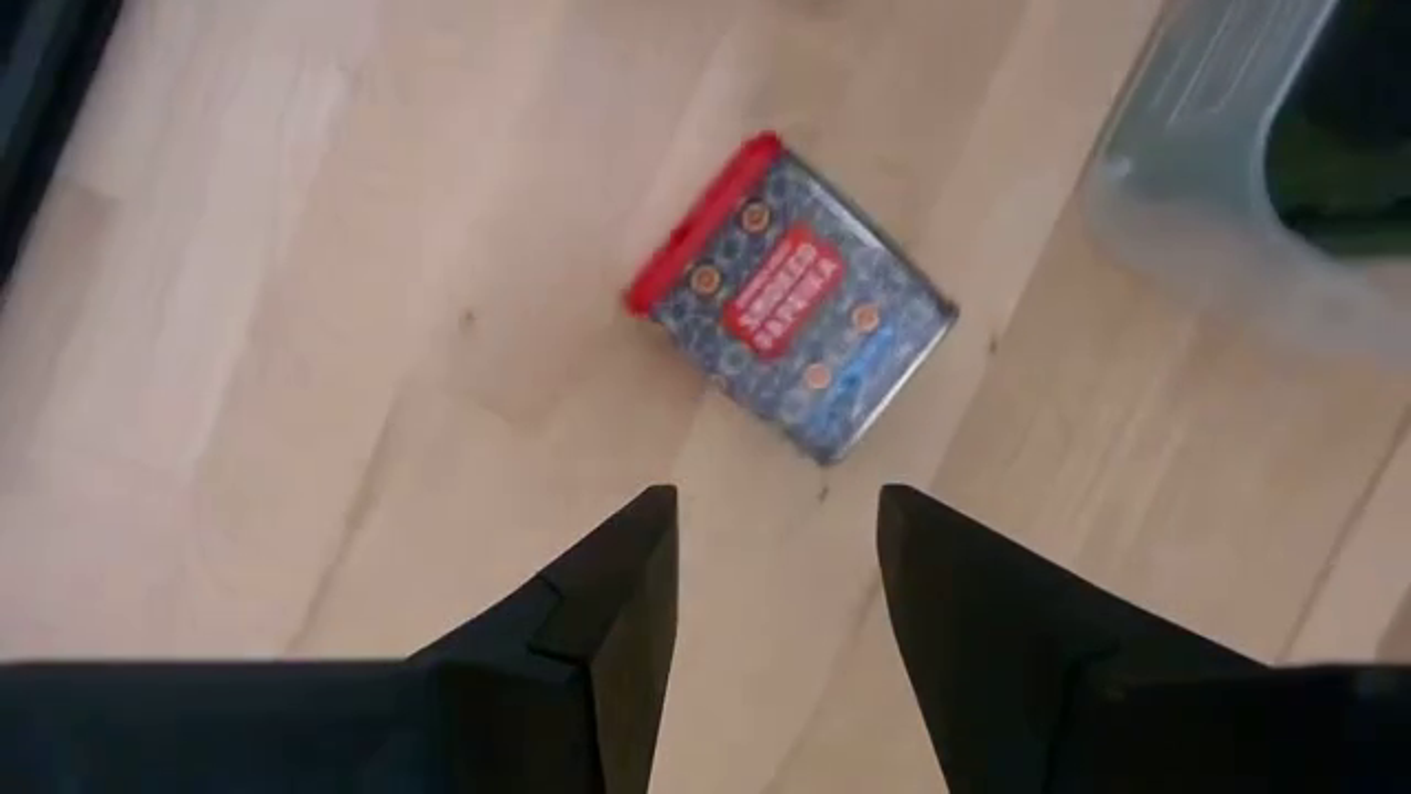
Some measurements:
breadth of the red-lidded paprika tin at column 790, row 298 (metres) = 0.083
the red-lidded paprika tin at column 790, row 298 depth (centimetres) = 21.2
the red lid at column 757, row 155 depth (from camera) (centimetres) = 20.6
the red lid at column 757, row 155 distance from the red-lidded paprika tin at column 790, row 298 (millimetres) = 42
